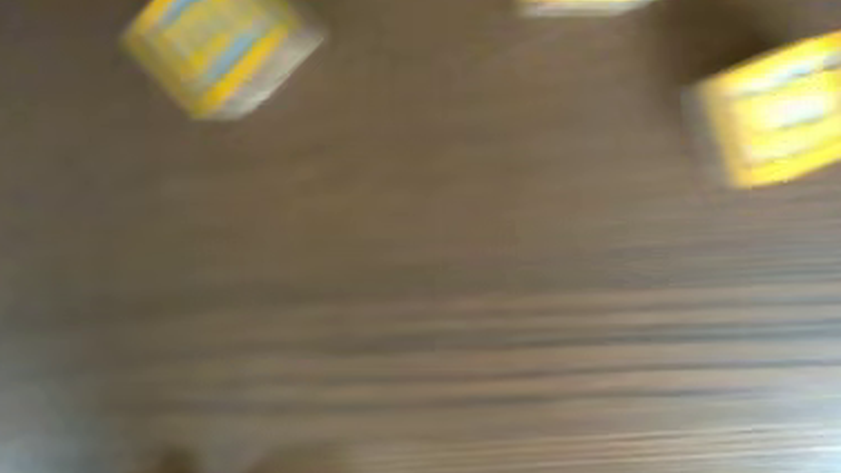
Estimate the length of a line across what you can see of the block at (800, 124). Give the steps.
Actual span ≈ 3.3 cm
Endpoints: (772, 51), (818, 168)
Span in pixels = √((818 − 772)² + (168 − 51)²) = 126 px
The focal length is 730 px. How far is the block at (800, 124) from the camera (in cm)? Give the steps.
Distance = focal length × actual span ÷ span in pixels = 730 × 3.3 ÷ 126 = 19.1 cm
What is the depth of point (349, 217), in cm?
23.6
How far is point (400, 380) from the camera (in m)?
0.250
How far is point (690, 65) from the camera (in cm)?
21.6
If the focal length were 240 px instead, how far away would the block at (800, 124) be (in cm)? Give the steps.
Distance = focal length × actual span ÷ span in pixels = 240 × 3.3 ÷ 126 = 6.3 cm
